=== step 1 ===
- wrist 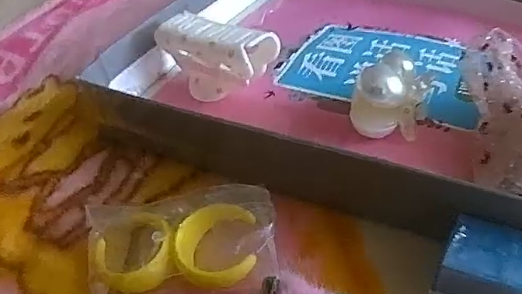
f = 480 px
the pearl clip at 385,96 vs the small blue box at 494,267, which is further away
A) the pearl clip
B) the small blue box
A)
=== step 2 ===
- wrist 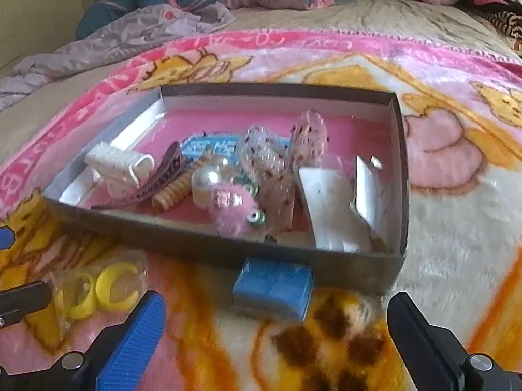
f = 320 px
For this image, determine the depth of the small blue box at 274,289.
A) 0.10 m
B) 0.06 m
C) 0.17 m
C)
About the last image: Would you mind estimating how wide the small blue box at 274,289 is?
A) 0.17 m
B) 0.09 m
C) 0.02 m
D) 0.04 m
D)
